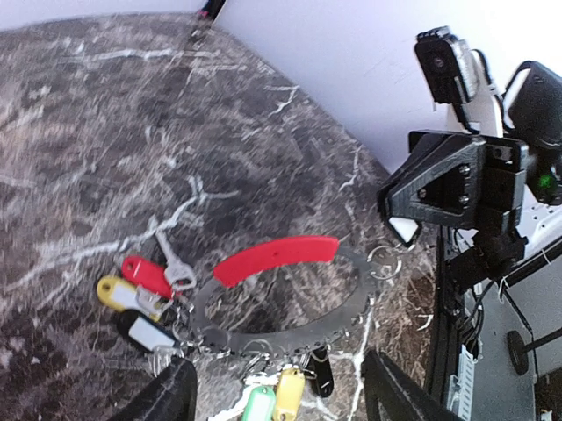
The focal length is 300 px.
Input: If I flick the red segment located at (139,271) sideways toward whichever left-or-right border of the image is farthest, does it go right or left?
Output: right
Input: If a wipe transition reveals the image starting from the left edge, is the gripper revealed before or after the silver key located at (178,271)?
Output: after
Input: A hand reaching in from which edge of the photo is less likely to knock the silver key located at (178,271), right or left?
Output: right
